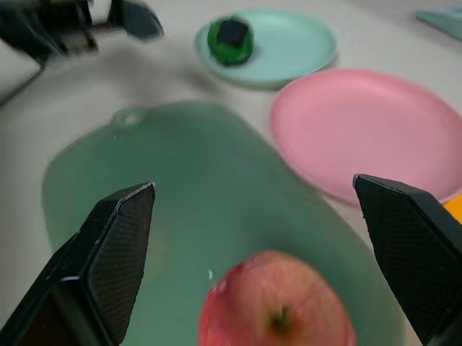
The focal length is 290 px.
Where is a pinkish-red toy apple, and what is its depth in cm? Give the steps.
Position in the image: (271, 300)
Edge pixels: (207, 298), (338, 298)
Apparent span = 338 - 207 = 131 px
True span ~ 7.1 cm
Distance = focal length * true span / apparent span = 290 * 7.1 / 131 = 15.7 cm
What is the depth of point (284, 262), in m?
0.156
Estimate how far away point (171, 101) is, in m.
0.352
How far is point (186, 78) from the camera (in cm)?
38.2
